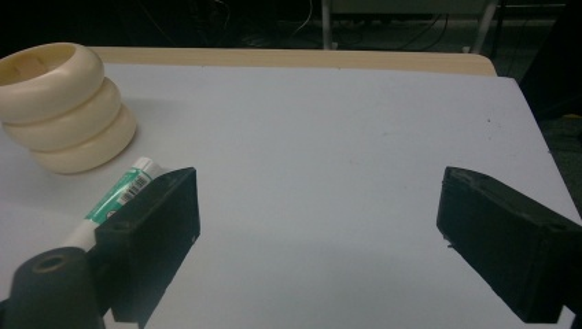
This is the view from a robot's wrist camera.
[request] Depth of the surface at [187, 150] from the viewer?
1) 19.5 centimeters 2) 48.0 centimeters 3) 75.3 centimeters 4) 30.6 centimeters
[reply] 4) 30.6 centimeters
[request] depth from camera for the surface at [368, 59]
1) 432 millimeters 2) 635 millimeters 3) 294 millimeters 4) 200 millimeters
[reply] 1) 432 millimeters
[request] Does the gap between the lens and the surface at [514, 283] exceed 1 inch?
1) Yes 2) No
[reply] 1) Yes
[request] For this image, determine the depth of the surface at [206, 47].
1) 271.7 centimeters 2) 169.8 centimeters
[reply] 2) 169.8 centimeters
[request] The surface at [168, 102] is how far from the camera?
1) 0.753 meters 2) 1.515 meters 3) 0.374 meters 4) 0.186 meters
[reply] 3) 0.374 meters
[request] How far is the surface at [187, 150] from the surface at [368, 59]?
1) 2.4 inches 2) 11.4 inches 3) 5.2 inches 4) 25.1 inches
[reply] 2) 11.4 inches
